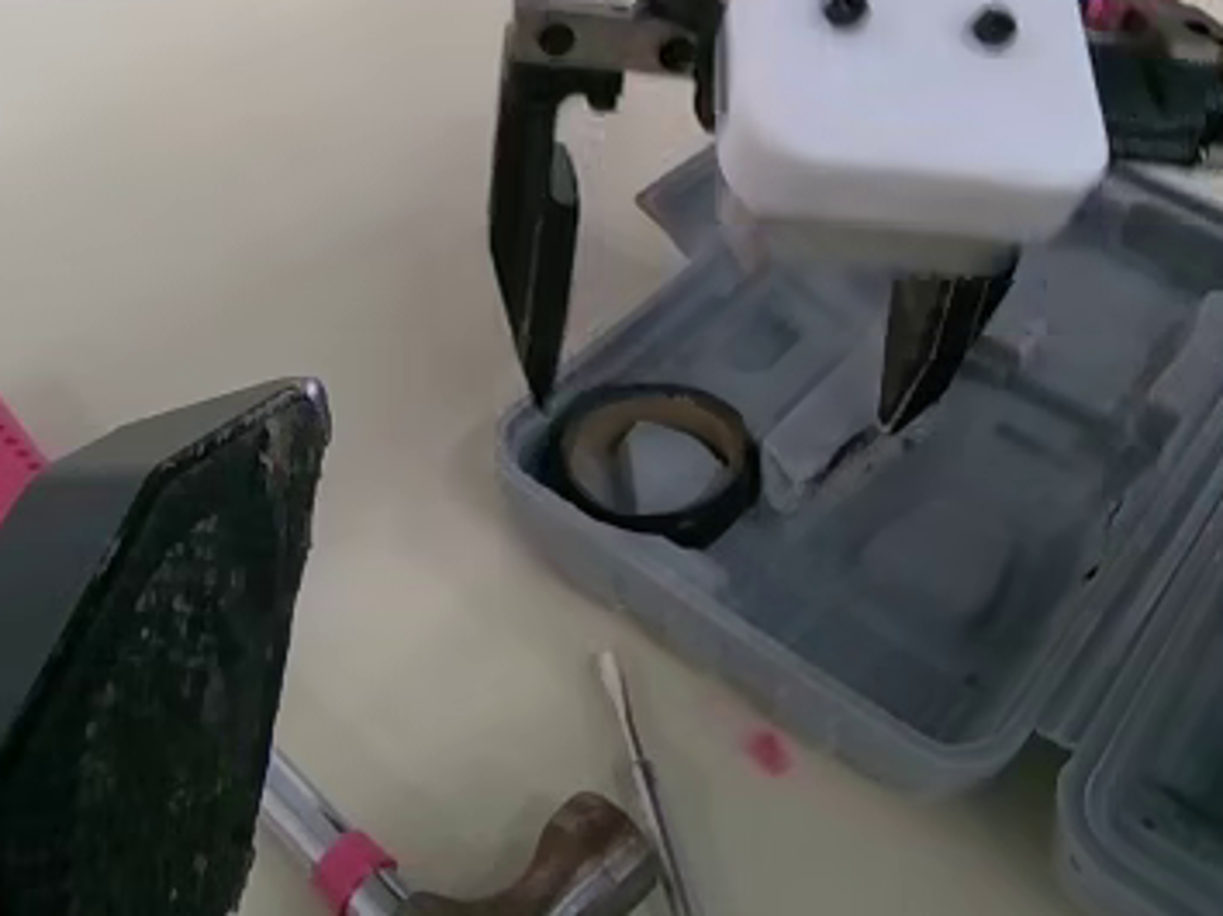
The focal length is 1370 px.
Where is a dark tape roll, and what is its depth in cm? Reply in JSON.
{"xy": [595, 419], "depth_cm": 29.4}
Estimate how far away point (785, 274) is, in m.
0.34
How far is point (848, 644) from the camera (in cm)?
25.6
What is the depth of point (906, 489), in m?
0.29
